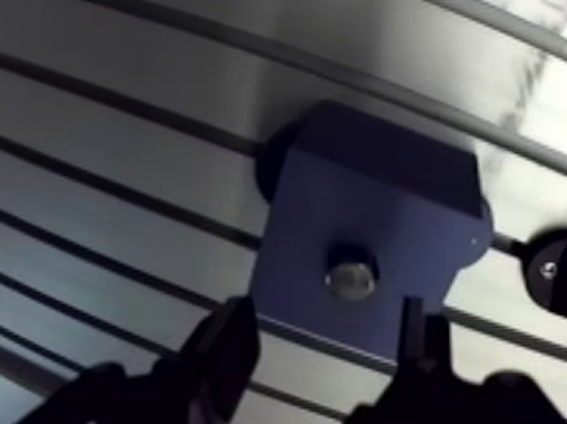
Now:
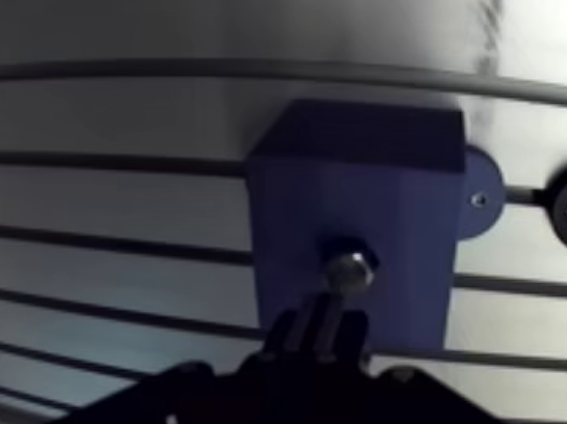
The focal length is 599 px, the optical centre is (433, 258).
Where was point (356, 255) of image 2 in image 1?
[362, 265]
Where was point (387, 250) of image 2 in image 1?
[390, 268]
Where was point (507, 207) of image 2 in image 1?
[489, 251]
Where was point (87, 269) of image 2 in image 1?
[65, 200]
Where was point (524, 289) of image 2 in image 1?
[478, 327]
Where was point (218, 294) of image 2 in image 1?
[190, 259]
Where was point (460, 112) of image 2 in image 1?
[474, 156]
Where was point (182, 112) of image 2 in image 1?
[212, 78]
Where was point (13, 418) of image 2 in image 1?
out of view
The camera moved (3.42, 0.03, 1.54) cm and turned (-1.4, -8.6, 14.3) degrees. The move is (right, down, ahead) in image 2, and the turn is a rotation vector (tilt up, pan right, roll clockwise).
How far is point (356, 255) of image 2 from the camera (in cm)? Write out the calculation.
Match in image 1: (362, 265)
Lens distortion: small
Corrected for the turn = (362, 265) rotated by (1.4, 8.6, -14.3) degrees = (453, 257)
Parallax in x = 453 - 356 = 97 px
Pixels from centre = 453 - 433 = 20 px
Depth = (focal length · move right - pixels from centre · move ahead) / parallax = (599 · 3.42 - 20 · 1.54) / 97 = (2048.58 - 30.8) / 97 = 2017.78 / 97 = 20.8 cm
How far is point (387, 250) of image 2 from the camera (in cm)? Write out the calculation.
Match in image 1: (390, 268)
Lens distortion: small
Corrected for the turn = (390, 268) rotated by (1.4, 8.6, -14.3) degrees = (481, 253)
Parallax in x = 481 - 387 = 94 px
Pixels from centre = 481 - 433 = 48 px
Depth = (focal length · move right - pixels from centre · move ahead) / parallax = (599 · 3.42 - 48 · 1.54) / 94 = (2048.58 - 73.92) / 94 = 1974.66 / 94 = 21.0 cm
